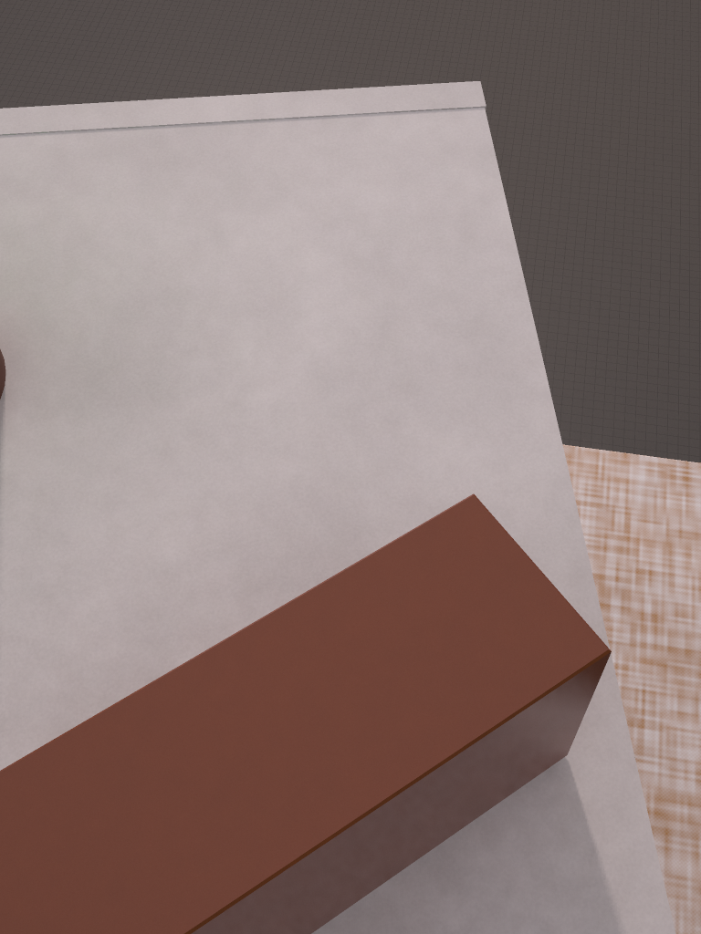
**Question:** More than 300mm between the camera and point (379, 802)? Return a boolean.
**Answer:** false

**Question:** Quick sanity check: point (521, 240) more than 700mm out from the camera? Return a boolean.
**Answer:** true

**Question:** What's the range from the camera to point (315, 378)? (in mm)
**Answer:** 309

**Question:** please estimate depth for point (434, 641)
(in mm)
**Answer:** 204

